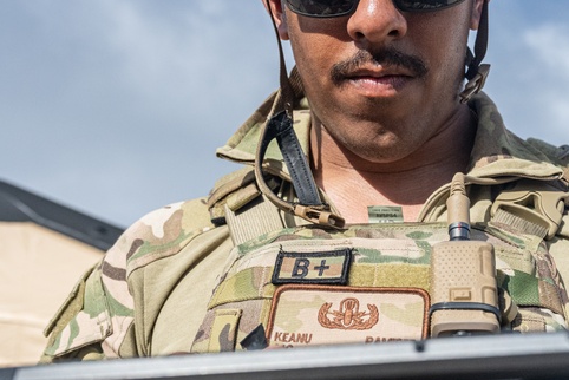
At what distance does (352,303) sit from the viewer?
2.18m

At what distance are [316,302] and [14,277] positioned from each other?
633cm

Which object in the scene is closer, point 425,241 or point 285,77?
point 425,241

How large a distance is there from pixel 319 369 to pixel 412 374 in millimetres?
95

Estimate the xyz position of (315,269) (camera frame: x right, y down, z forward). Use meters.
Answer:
(0.06, 0.16, 2.25)

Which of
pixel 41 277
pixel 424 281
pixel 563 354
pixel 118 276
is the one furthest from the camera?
pixel 41 277

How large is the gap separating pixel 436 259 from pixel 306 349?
1.01 m

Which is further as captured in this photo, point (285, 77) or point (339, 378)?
point (285, 77)

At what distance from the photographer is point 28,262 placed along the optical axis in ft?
27.1

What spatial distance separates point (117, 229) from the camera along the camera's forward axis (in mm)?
8274

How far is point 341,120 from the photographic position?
8.59ft

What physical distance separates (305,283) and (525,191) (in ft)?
1.96

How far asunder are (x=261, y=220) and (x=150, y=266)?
11.0 inches

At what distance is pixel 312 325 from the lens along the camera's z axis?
2.17 meters

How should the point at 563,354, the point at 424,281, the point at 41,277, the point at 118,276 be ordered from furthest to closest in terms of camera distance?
the point at 41,277, the point at 118,276, the point at 424,281, the point at 563,354

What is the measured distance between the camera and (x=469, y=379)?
3.70 feet

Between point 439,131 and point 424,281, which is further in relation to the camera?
point 439,131

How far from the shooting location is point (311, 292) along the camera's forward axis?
221cm

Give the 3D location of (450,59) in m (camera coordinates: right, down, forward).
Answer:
(0.39, -0.30, 2.57)

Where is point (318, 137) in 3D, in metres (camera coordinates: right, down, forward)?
(0.09, -0.13, 2.84)

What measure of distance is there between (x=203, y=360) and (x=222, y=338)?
1058 millimetres

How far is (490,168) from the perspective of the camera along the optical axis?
8.18ft

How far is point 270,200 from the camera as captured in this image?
2606 millimetres
